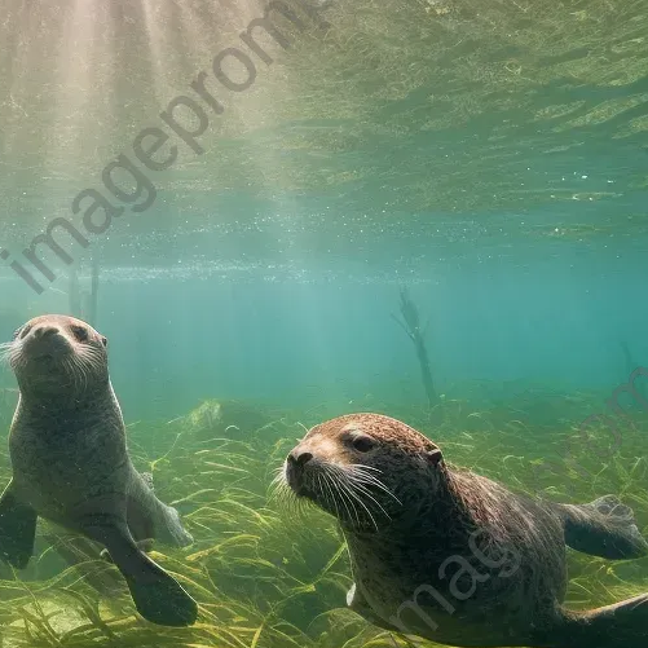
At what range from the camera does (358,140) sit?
55.1 ft

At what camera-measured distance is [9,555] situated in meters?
4.03

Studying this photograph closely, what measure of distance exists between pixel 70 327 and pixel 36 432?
698mm

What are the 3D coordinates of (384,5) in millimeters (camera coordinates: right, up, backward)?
(754, 4391, -10366)

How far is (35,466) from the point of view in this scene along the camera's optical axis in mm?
3667

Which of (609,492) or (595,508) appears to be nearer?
(595,508)

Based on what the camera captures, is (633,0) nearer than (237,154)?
Yes

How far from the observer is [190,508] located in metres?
8.26

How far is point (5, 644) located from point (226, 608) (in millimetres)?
1644

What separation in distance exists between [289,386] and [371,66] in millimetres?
39527

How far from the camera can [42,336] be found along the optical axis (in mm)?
3469

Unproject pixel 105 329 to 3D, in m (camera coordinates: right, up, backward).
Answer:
(-18.64, -0.74, -51.70)

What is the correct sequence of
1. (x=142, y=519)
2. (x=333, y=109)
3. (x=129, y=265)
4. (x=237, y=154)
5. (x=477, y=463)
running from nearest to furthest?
(x=142, y=519) → (x=477, y=463) → (x=333, y=109) → (x=237, y=154) → (x=129, y=265)

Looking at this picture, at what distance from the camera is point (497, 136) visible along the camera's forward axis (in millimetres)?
17013

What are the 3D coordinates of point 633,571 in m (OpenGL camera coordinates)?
(2.82, -2.32, -5.75)

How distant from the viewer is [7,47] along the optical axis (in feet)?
35.2

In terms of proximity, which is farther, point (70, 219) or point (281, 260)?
point (281, 260)

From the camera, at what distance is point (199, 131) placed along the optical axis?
14.8m

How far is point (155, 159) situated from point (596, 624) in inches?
660

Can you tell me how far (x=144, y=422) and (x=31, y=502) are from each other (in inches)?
529

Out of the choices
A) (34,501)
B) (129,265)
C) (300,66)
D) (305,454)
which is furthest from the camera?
(129,265)

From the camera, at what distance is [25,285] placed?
4660cm

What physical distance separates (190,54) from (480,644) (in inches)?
446
